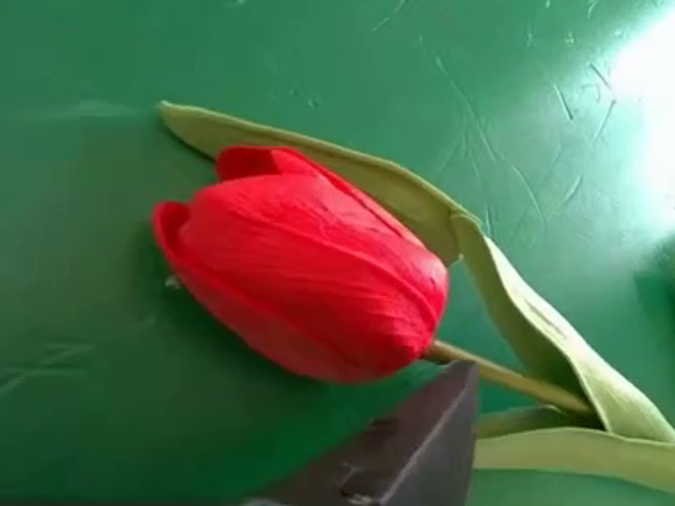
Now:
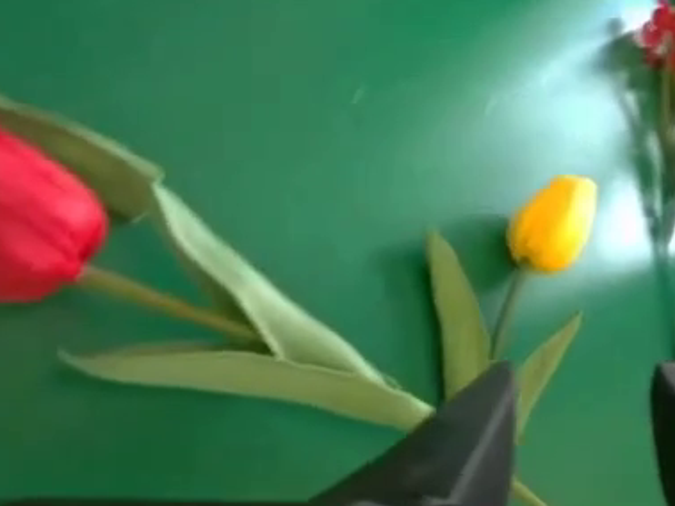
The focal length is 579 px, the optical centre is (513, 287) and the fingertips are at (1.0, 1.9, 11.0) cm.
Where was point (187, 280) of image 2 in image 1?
[493, 333]
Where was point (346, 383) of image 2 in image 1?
[663, 455]
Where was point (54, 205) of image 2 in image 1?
[424, 271]
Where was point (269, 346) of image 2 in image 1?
[601, 418]
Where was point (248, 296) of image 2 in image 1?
[576, 360]
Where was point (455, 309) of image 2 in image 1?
out of view
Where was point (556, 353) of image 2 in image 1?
out of view
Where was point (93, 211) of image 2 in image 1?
[442, 269]
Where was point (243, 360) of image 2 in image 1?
[578, 437]
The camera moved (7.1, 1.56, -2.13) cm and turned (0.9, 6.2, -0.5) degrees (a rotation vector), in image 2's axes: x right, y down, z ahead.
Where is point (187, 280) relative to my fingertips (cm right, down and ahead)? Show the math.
In image 1: (493, 333)
Lens distortion: small
With the camera's turn undone = (493, 333) rotated by (-0.9, -6.2, 0.5) degrees = (429, 342)
Disparity in x = 429 - 187 = 242 px
Pixels from centre = 429 - 513 = -84 px
Depth = (focal length * move right - pixels from centre * move ahead) / disparity = (579 * 7.1 - (-84) * (-2.13)) / 242 = (4110.9 - 178.92) / 242 = 3931.98 / 242 = 16.2 cm
Right of the camera = (x - centre x) * depth / focal length = (187 - 513) * 16.2 / 579 = -9.1 cm
Down from the camera = (y - centre y) * depth / focal length = (280 - 287) * 16.2 / 579 = -0.2 cm
Offset = (right, down, depth) - fingertips = (-9.1, -0.2, 16.2) - (1.0, 1.9, 11.0) = (-10.1, -2.1, 5.2) cm
Is that point where the fingertips would close? no
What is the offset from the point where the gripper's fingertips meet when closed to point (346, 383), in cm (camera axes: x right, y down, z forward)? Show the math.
In image 1: (663, 455)
Lens distortion: small
With the camera's turn undone = (663, 455) rotated by (-0.9, -6.2, 0.5) degrees = (597, 462)
Disparity in x = 597 - 346 = 251 px
Pixels from centre = 597 - 513 = 84 px
Depth = (focal length * move right - pixels from centre * move ahead) / disparity = (579 * 7.1 - 84 * (-2.13)) / 251 = (4110.9 - (-178.92)) / 251 = 4289.82 / 251 = 17.1 cm
Right of the camera = (x - centre x) * depth / focal length = (346 - 513) * 17.1 / 579 = -4.9 cm
Down from the camera = (y - centre y) * depth / focal length = (383 - 287) * 17.1 / 579 = 2.8 cm
Offset = (right, down, depth) - fingertips = (-4.9, 2.8, 17.1) - (1.0, 1.9, 11.0) = (-5.9, 0.9, 6.1) cm
Is that point where the fingertips would close? no
